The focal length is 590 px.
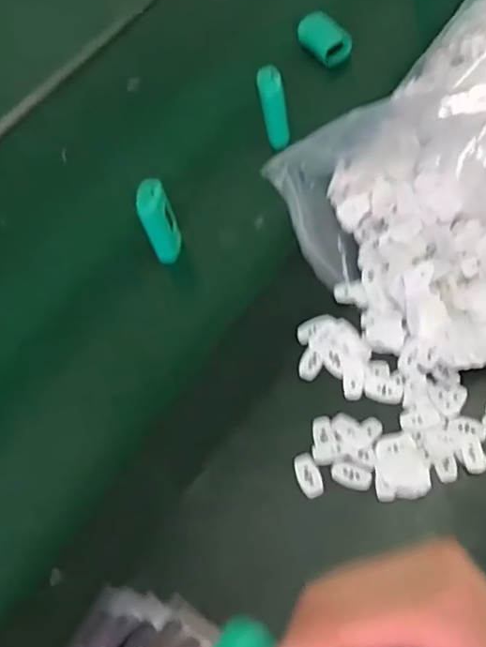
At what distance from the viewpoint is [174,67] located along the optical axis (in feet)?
2.474

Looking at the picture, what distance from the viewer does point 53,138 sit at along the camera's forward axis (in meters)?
0.730

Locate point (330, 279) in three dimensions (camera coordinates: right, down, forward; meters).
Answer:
(0.080, -0.034, 0.526)

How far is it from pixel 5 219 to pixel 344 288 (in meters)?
0.373

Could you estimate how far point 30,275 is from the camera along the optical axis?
0.689m

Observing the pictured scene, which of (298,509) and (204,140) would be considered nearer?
(298,509)

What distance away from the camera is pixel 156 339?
2.414 feet

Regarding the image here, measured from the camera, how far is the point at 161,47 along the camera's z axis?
2.470ft

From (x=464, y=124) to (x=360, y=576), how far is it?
49.5cm

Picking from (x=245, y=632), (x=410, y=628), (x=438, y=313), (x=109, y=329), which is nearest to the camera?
(x=410, y=628)

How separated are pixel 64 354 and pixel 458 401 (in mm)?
434

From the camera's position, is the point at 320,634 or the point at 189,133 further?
the point at 189,133

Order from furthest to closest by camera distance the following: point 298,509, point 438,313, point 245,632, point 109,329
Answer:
point 109,329, point 438,313, point 298,509, point 245,632

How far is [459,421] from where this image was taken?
0.445 meters

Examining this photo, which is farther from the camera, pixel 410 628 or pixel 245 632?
pixel 245 632

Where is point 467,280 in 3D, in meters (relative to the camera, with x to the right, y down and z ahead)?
(0.196, -0.035, 0.501)

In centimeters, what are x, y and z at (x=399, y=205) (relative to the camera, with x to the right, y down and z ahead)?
(14.9, -10.5, 56.2)

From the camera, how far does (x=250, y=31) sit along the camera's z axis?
74.9 centimetres

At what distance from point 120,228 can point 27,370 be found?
19.2cm

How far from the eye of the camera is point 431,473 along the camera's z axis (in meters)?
0.422

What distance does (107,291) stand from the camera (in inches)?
28.55

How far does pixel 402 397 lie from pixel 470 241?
0.147 metres

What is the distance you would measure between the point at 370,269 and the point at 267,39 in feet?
1.165
